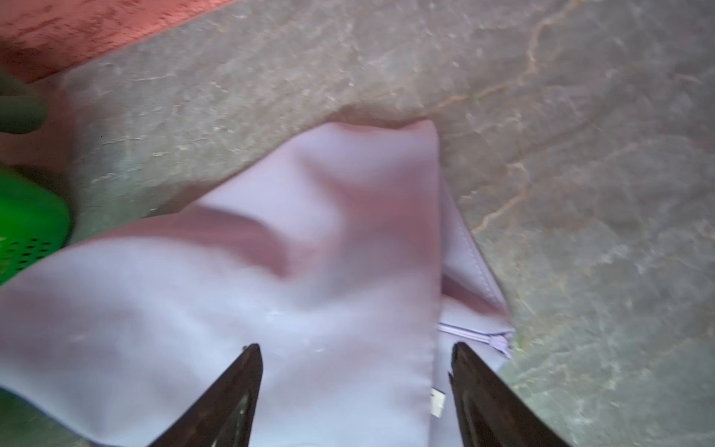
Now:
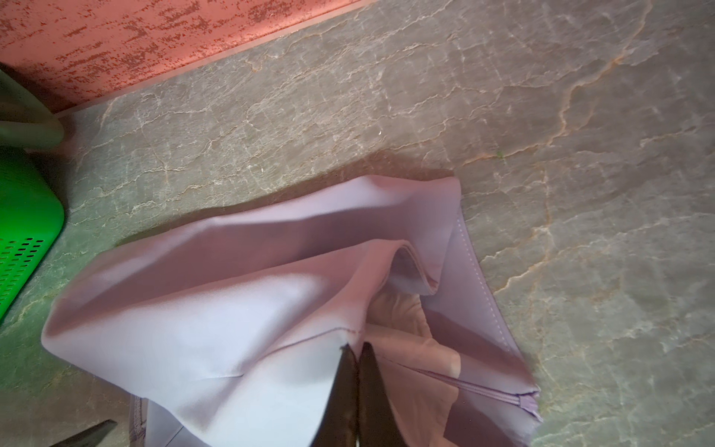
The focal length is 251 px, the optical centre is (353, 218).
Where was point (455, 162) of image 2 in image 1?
[428, 107]
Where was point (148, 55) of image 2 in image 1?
[105, 22]
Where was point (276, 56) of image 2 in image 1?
[243, 16]
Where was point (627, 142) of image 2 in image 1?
[594, 74]
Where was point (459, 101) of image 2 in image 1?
[430, 47]
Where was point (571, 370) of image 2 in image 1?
[551, 301]
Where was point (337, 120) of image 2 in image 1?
[307, 75]
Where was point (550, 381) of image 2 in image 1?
[531, 315]
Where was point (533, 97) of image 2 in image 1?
[502, 38]
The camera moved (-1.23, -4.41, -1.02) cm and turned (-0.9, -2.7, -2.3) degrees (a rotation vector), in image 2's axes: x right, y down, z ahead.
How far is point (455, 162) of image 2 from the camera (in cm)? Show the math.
Same point in image 1: (428, 107)
Lens distortion: small, but non-square pixels can throw off triangulation
Depth: about 22.2 cm
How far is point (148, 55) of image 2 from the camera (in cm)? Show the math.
Same point in image 1: (105, 22)
Lens distortion: small, but non-square pixels can throw off triangulation
Depth: about 33.9 cm
